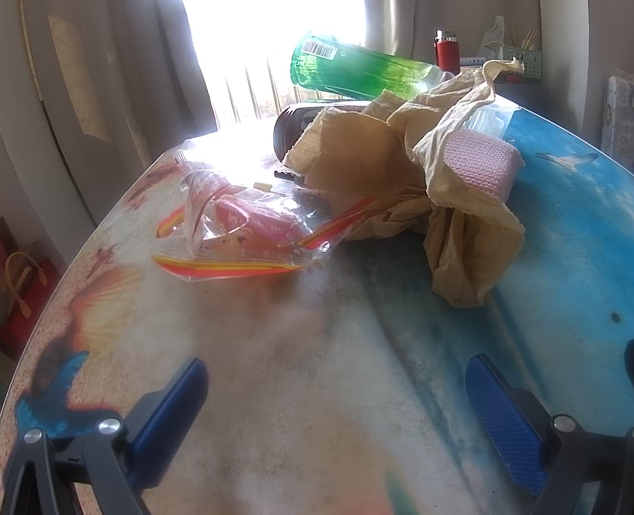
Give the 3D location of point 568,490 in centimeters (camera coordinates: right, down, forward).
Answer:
(4.9, 4.6, 3.4)

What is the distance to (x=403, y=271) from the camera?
16.2 cm

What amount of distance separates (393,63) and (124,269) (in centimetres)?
29.5

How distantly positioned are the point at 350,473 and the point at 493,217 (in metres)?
0.10

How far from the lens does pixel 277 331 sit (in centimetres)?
14.6

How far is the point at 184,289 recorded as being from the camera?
18.3 cm

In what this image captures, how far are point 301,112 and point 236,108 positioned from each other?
1068mm

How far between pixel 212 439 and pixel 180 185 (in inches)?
11.35

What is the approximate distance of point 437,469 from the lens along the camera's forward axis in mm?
84

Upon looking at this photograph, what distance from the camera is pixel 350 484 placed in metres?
0.09

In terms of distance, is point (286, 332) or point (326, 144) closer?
point (286, 332)

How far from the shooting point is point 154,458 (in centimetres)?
6.4

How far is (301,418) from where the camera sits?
0.364 feet

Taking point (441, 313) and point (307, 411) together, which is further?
point (441, 313)

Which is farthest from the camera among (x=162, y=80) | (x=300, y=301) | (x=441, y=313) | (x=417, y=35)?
(x=417, y=35)

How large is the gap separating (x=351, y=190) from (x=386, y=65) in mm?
172

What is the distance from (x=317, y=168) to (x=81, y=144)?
1.25 m

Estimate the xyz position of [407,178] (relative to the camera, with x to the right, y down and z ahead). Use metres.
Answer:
(0.047, -0.043, 0.161)

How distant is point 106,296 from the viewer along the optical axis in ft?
0.64

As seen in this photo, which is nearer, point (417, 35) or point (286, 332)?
point (286, 332)

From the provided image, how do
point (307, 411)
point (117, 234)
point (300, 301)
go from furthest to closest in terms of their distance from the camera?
point (117, 234) > point (300, 301) > point (307, 411)

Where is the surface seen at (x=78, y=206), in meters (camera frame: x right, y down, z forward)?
(-0.977, -0.216, 1.013)

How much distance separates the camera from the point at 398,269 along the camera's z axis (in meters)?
0.16
